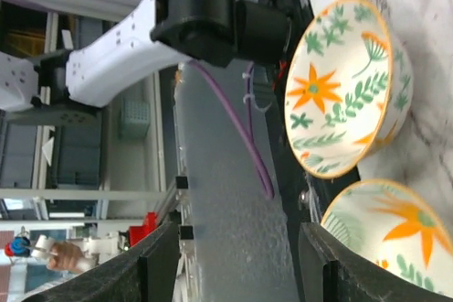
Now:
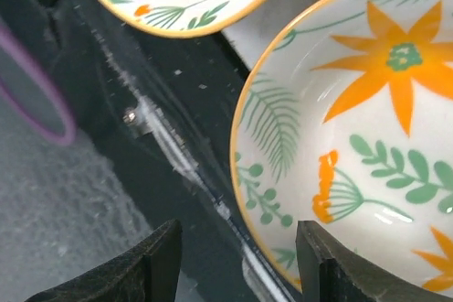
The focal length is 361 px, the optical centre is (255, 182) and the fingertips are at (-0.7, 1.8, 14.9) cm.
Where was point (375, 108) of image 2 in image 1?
[412, 243]
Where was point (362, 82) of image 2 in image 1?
[406, 225]
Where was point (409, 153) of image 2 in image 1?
[425, 279]
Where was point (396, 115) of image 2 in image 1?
[422, 253]
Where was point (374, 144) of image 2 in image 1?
[409, 265]
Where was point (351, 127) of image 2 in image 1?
[398, 249]
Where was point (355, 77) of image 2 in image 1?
[402, 221]
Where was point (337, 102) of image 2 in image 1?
[391, 231]
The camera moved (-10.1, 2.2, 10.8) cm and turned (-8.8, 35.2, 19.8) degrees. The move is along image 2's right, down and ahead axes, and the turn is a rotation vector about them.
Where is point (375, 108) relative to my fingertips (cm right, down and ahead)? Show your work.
Match in image 1: (412, 243)
Lens distortion: small
Without the rotation = (412, 243) rotated by (8.8, -35.2, -19.8) degrees = (185, 169)
Disparity in x = 185 - 375 = -190 px
Pixels from centre = 185 - 255 = -70 px
Depth = (focal length × move right - pixels from centre × move ahead) / disparity = (361 × (-10.1) - (-70) × 10.8) / (-190) = (-3646.1 - (-756)) / (-190) = -2890.1 / (-190) = 15.2 cm
Right of the camera = (x - centre x) × depth / focal length = (375 - 255) × 15.2 / 361 = 5.1 cm
Down from the camera = (y - centre y) × depth / focal length = (108 - 182) × 15.2 / 361 = -3.1 cm
Offset = (right, down, depth) - fingertips = (5.1, -3.1, 15.2) - (-0.7, 1.8, 14.9) = (5.8, -4.9, 0.3) cm
Would the fingertips close on that exact spot? no
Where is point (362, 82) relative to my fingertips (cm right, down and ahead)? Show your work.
Match in image 1: (406, 225)
Lens distortion: small
Without the rotation = (406, 225) rotated by (8.8, -35.2, -19.8) degrees = (174, 155)
Disparity in x = 174 - 362 = -188 px
Pixels from centre = 174 - 255 = -81 px
Depth = (focal length × move right - pixels from centre × move ahead) / disparity = (361 × (-10.1) - (-81) × 10.8) / (-188) = (-3646.1 - (-874.8)) / (-188) = -2771.3 / (-188) = 14.7 cm
Right of the camera = (x - centre x) × depth / focal length = (362 - 255) × 14.7 / 361 = 4.4 cm
Down from the camera = (y - centre y) × depth / focal length = (82 - 182) × 14.7 / 361 = -4.1 cm
Offset = (right, down, depth) - fingertips = (4.4, -4.1, 14.7) - (-0.7, 1.8, 14.9) = (5.1, -5.9, -0.2) cm
Would the fingertips close on that exact spot? no
